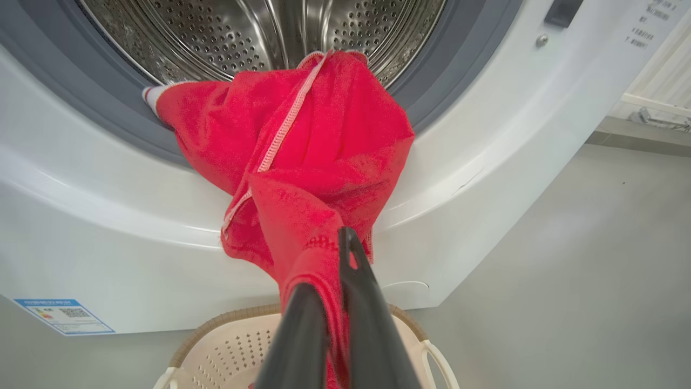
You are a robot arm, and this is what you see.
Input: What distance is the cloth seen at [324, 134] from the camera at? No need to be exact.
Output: 8 in
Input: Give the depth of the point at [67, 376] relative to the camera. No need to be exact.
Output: 13 in
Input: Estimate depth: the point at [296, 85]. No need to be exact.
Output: 8 in
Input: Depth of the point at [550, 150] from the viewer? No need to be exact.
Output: 9 in
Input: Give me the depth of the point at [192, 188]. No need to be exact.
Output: 10 in
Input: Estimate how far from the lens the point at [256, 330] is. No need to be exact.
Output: 13 in
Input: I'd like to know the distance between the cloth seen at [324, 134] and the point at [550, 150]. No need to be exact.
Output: 8 in
